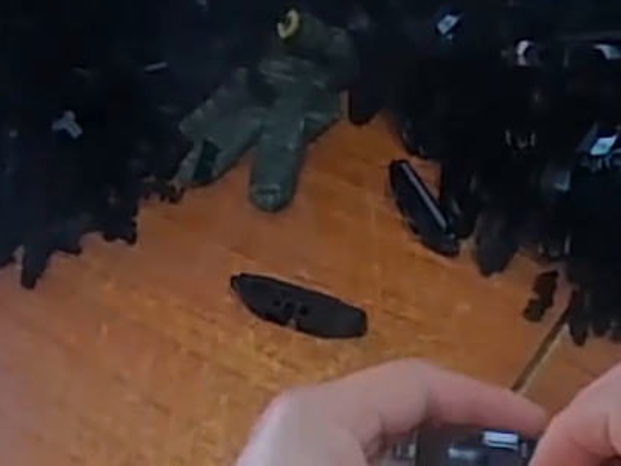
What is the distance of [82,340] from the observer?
54.0 centimetres

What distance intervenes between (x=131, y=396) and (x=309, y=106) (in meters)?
0.240

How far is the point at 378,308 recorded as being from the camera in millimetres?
537

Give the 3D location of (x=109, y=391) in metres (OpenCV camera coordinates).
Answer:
(-0.106, 0.084, 0.512)

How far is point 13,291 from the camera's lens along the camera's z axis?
57.8 centimetres

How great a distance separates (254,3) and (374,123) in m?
0.138

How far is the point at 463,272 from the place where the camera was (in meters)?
0.551

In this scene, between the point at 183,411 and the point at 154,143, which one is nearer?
the point at 183,411

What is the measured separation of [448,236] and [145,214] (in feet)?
0.628

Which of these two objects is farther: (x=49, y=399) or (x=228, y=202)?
(x=228, y=202)

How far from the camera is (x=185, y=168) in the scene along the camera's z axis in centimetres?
63.6

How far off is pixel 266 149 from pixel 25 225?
16.0cm

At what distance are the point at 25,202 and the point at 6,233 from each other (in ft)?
0.073

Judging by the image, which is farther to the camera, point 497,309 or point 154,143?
point 154,143

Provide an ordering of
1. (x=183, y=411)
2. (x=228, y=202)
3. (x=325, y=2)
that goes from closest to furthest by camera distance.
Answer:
(x=183, y=411)
(x=228, y=202)
(x=325, y=2)

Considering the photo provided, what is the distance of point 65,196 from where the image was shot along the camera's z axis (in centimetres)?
61.4

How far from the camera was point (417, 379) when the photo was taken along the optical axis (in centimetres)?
32.4

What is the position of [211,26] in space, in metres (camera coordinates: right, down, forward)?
(-0.072, -0.149, 0.702)

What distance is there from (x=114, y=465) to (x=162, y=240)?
0.160 metres

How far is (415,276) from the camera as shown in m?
0.555

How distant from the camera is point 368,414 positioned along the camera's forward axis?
1.038 feet

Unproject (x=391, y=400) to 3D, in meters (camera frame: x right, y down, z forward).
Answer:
(0.027, 0.055, 0.320)

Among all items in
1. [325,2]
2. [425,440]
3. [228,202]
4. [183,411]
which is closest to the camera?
[425,440]
